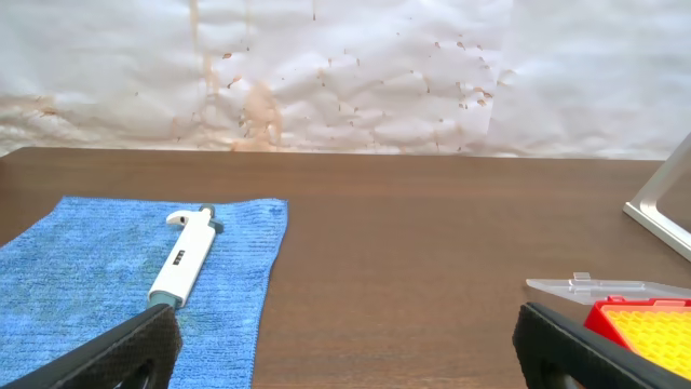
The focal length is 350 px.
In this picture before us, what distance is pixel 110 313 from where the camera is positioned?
304 mm

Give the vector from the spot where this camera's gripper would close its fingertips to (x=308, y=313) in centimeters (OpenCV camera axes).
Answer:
(-2.7, 7.0, 21.7)

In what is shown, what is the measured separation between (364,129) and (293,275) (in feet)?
1.097

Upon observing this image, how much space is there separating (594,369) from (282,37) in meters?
0.570

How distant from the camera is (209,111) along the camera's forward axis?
595mm

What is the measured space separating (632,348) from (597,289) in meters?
0.134

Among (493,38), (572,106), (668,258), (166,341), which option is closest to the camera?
(166,341)

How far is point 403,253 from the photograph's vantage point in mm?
389

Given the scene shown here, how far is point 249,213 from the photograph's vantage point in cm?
44.0

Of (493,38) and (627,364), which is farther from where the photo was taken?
(493,38)

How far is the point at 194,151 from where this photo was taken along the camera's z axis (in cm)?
61.6

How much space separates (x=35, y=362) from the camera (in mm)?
262

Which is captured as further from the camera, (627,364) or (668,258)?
(668,258)

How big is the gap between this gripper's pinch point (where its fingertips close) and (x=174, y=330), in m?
0.047

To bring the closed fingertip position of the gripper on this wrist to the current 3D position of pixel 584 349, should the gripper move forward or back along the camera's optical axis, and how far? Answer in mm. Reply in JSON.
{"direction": "back", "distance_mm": 29}

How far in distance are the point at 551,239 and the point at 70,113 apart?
75.5 cm

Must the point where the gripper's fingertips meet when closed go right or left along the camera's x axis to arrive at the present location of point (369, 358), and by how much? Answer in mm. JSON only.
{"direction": "right", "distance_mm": 25}

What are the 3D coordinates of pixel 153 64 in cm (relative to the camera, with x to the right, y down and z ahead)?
(-29.4, -21.1, 55.7)

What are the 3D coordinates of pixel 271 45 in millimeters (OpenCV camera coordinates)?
(-104, -236, 549)

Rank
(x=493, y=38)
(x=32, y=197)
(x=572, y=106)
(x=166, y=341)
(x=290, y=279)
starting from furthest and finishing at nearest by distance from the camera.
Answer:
(x=572, y=106), (x=493, y=38), (x=32, y=197), (x=290, y=279), (x=166, y=341)

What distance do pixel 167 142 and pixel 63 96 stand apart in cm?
17.6

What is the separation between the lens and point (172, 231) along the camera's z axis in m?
0.409

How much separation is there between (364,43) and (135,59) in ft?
1.197

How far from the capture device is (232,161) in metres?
0.589

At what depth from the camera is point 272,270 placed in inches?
14.18

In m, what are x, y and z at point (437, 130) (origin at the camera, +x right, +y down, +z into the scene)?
(0.174, -0.114, 0.609)

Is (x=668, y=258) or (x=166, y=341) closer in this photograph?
(x=166, y=341)
